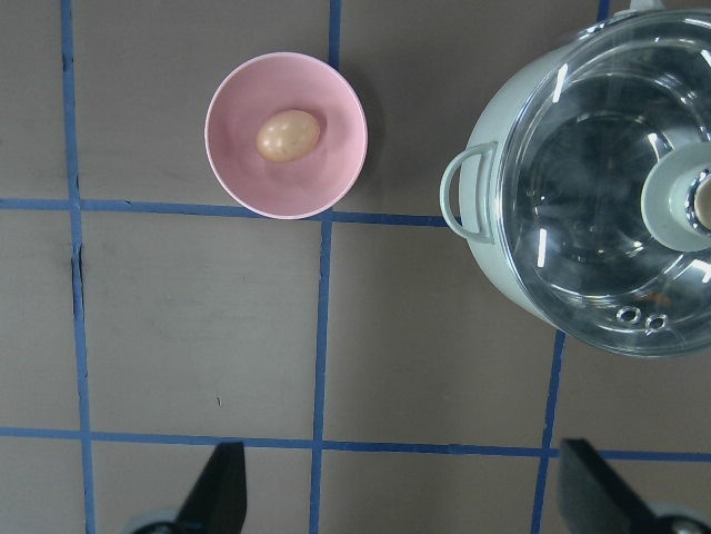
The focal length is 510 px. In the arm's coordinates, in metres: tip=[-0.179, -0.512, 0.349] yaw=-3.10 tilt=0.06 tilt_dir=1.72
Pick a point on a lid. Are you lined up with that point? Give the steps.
Lid: pixel (589, 189)
Spot straight below the gripper: (368, 269)
Offset right in the picture ≈ 0.184 m
Offset up in the picture ≈ 0.074 m
Picture right, in the arm's axes = (cos(yaw), sin(yaw)) = (cos(-3.10), sin(-3.10)) = (-0.999, -0.042)
Picture up, in the arm's axes = (-sin(yaw), cos(yaw)) = (0.042, -0.999)
Move = offset right · picture right + offset up · picture up = 0.184 · (-0.999, -0.042) + 0.074 · (0.042, -0.999) = (-0.181, -0.082) m
Target = tip + move = (-0.179, -0.512) + (-0.181, -0.082) = (-0.360, -0.594) m
Distance to move = √((-0.181)² + (-0.082)²) = 0.199 m
Lined up (within 0.02 m)? 0.199 ≥ 0.02, so no
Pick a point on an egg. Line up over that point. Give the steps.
Egg: pixel (289, 134)
Spot straight below the gripper: (368, 269)
Offset right in the picture ≈ -0.069 m
Offset up in the picture ≈ 0.126 m
Picture right, in the arm's axes = (cos(yaw), sin(yaw)) = (cos(-3.10), sin(-3.10)) = (-0.999, -0.042)
Picture up, in the arm's axes = (-sin(yaw), cos(yaw)) = (0.042, -0.999)
Move = offset right · picture right + offset up · picture up = -0.069 · (-0.999, -0.042) + 0.126 · (0.042, -0.999) = (0.074, -0.123) m
Target = tip + move = (-0.179, -0.512) + (0.074, -0.123) = (-0.105, -0.635) m
Distance to move = √(0.074² + (-0.123)²) = 0.144 m
Already lined up (within 0.02 m)? 0.144 ≥ 0.02, so no
